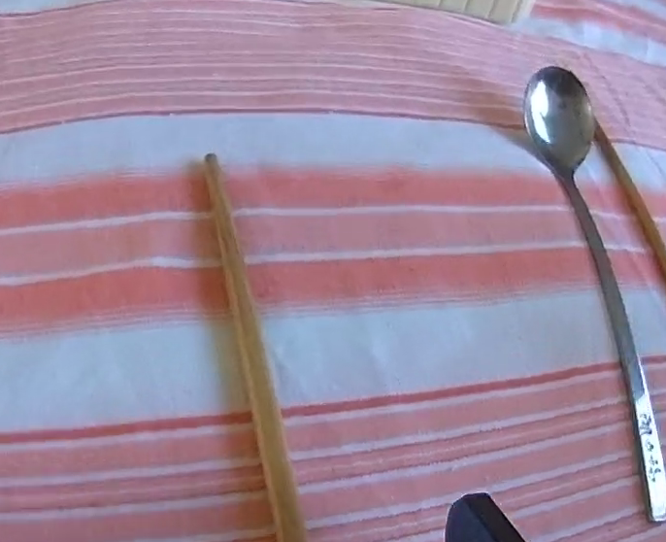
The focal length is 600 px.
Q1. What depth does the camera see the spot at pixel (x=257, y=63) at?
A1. Roughly 0.222m.

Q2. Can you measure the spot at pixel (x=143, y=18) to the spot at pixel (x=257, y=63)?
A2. Roughly 0.054m.

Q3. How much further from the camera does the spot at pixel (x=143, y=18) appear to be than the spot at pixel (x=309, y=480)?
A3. Roughly 0.093m.

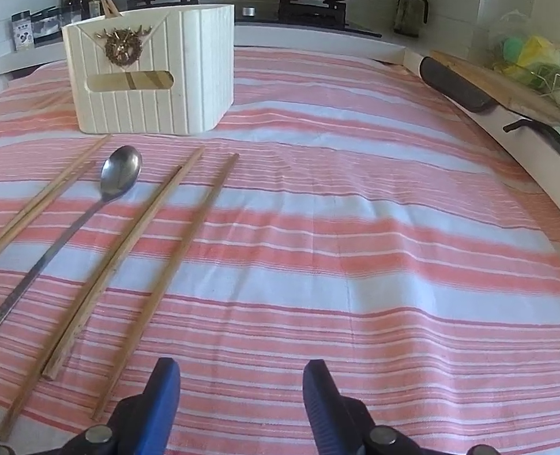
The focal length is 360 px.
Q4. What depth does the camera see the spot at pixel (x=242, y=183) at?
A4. Roughly 0.269m.

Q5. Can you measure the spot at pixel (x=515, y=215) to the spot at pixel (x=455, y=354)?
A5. Roughly 0.192m.

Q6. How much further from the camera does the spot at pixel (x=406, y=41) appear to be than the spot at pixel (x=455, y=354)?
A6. Roughly 0.713m.

